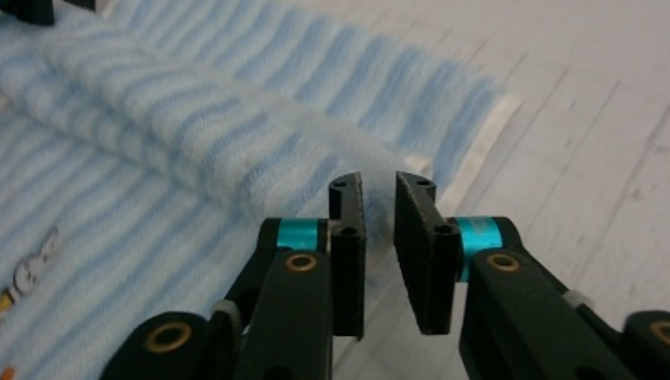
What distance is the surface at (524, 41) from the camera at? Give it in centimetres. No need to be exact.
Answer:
17 centimetres.
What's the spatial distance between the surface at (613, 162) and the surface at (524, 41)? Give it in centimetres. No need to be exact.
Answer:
7 centimetres.
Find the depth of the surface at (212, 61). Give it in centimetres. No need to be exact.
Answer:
21 centimetres.
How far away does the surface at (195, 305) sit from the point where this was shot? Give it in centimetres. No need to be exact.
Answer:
12 centimetres.
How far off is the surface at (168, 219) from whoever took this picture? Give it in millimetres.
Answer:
151 millimetres.
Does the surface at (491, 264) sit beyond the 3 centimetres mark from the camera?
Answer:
Yes.
